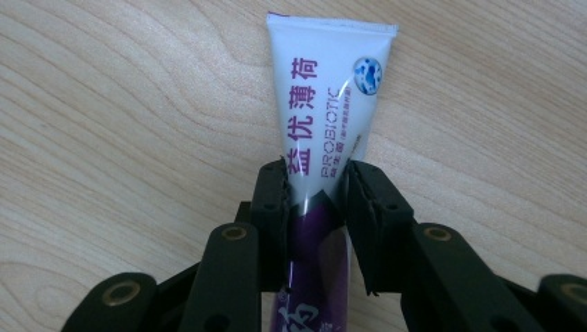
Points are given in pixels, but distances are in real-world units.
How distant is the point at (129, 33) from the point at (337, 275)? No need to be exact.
approximately 120 millimeters
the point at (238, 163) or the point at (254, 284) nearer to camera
the point at (254, 284)
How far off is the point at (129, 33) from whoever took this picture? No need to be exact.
approximately 119 millimeters
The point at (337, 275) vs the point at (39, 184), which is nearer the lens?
the point at (337, 275)
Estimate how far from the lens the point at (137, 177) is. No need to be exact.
approximately 119 millimeters
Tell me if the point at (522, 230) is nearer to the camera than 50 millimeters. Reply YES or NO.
NO
